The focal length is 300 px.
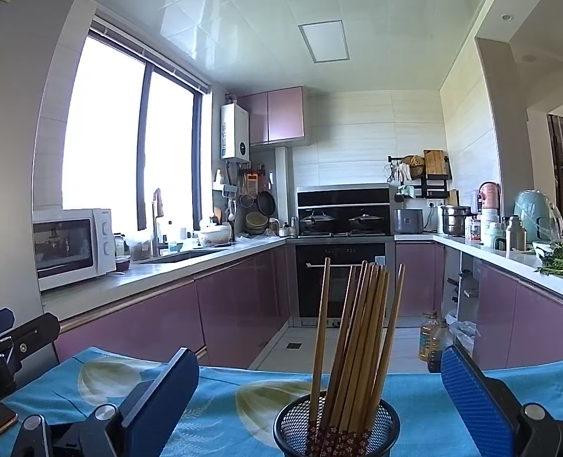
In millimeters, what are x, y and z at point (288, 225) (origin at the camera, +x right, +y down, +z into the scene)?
(65, -34, 2978)

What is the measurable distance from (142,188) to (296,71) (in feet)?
5.39

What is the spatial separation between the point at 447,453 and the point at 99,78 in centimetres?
208.7

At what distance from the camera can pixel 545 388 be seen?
236mm

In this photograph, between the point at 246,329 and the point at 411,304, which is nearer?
the point at 246,329

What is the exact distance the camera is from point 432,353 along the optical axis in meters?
1.54

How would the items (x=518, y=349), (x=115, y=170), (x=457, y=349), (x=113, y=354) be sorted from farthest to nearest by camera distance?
1. (x=115, y=170)
2. (x=518, y=349)
3. (x=113, y=354)
4. (x=457, y=349)

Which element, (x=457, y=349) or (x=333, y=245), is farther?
(x=333, y=245)

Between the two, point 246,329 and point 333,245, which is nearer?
point 246,329

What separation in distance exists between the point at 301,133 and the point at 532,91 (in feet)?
8.15

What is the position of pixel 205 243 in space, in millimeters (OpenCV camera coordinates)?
(-578, 104, 2216)

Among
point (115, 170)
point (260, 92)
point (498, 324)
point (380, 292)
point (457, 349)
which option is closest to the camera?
point (457, 349)

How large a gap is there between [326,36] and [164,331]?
6.901ft

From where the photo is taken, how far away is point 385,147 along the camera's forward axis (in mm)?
2793

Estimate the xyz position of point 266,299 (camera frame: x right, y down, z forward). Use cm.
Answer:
(-11.5, 50.4, 210.8)

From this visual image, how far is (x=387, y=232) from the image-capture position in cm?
250.1

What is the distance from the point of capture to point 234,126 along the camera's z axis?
2.63 m

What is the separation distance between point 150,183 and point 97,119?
654 millimetres

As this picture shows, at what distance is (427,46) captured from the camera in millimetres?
1810

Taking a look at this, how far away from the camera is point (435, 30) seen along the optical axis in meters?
1.56

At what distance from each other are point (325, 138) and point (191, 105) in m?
1.37

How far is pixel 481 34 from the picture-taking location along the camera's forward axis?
137.2 cm

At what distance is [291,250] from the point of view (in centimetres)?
253.1
